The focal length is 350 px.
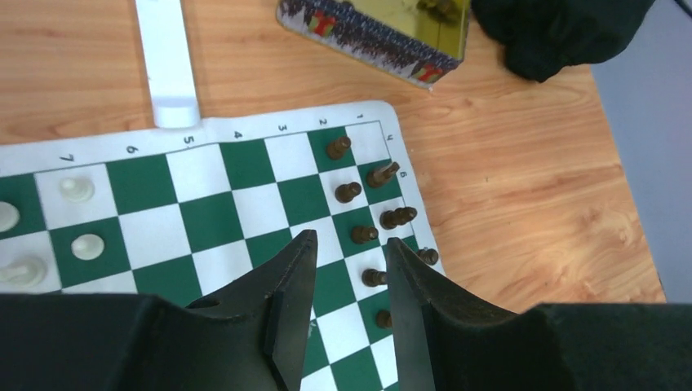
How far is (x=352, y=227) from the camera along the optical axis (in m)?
0.301

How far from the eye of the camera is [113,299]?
0.111 feet

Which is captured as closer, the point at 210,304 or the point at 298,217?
the point at 210,304

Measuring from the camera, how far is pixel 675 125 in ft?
1.586

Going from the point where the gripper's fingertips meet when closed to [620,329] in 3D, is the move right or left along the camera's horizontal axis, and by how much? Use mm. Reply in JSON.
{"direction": "right", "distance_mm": 25}

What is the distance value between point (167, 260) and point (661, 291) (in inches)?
23.99

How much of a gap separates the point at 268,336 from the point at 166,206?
0.210m

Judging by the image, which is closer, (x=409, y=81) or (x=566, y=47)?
(x=409, y=81)

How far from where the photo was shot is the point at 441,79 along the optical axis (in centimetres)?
38.1

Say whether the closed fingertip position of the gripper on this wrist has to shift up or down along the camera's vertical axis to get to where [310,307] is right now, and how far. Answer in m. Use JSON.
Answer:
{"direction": "down", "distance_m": 0.021}

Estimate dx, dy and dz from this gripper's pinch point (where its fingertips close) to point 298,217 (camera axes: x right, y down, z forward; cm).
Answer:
(-4.3, -0.3, 13.4)

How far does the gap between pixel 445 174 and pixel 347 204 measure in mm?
117

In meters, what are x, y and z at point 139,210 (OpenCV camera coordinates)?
(-0.144, 0.008, 0.237)

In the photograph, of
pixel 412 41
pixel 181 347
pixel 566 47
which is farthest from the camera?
pixel 566 47

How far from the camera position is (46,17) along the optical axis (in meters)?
0.236

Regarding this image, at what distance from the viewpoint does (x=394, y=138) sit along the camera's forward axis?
1.108ft

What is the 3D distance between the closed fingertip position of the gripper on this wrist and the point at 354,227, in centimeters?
15.2

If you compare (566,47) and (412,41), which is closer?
(412,41)

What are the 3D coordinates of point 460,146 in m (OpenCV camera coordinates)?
(0.115, -0.056, 0.374)

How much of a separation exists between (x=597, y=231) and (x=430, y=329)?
1.597ft

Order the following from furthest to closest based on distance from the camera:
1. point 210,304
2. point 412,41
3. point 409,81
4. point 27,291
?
point 409,81 > point 412,41 > point 27,291 > point 210,304

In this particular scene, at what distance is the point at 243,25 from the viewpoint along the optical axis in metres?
0.294

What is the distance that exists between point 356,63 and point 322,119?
73 mm

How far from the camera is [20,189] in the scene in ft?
0.696

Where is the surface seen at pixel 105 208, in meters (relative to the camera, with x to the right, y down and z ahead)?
(-0.162, 0.006, 0.229)

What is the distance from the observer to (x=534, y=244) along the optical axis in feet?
1.289

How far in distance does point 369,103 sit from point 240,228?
0.165m
